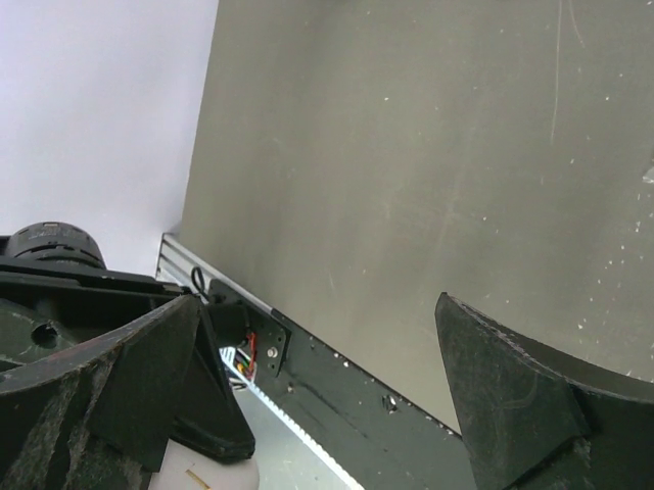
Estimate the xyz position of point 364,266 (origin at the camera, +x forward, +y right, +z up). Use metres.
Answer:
(0.440, 0.041, -0.020)

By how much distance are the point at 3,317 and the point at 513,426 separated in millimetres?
159

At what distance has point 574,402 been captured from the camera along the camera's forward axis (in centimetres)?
6.8

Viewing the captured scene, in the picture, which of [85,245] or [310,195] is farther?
[310,195]

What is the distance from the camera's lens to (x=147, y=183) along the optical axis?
723 mm

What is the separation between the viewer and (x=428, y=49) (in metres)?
0.39

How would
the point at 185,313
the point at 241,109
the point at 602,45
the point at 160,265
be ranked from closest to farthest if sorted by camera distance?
the point at 185,313 < the point at 602,45 < the point at 241,109 < the point at 160,265

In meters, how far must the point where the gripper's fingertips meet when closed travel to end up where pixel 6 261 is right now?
0.12

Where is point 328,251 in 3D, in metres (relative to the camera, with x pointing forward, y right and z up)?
(0.477, 0.002, -0.004)

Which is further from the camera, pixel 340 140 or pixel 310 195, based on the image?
pixel 310 195

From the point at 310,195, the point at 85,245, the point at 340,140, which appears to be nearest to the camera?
the point at 85,245

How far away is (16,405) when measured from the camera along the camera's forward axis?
6.0 centimetres

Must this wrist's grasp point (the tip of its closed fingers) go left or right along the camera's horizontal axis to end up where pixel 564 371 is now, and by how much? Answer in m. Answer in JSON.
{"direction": "right", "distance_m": 0.052}

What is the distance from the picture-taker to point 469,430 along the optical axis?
11.6 centimetres

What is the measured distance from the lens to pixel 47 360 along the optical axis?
0.09 m

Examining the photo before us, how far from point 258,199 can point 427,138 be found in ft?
0.91

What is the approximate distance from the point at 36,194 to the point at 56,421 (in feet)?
2.26

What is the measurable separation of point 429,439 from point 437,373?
0.06 m

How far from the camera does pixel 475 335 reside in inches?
4.39

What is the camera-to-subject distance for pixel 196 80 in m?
0.72

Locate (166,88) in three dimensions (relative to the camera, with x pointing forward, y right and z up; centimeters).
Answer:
(69.2, -28.0, 27.9)

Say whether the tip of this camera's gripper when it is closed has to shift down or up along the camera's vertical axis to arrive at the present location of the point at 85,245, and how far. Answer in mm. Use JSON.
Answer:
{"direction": "up", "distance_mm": 22}

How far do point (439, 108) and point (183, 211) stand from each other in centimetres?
51.8

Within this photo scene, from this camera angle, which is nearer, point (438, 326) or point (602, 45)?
point (438, 326)

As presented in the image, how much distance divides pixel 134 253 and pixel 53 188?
17.6cm

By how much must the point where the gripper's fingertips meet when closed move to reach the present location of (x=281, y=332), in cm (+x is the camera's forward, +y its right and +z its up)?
(37.2, -5.5, -8.9)

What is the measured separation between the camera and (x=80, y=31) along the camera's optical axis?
588 millimetres
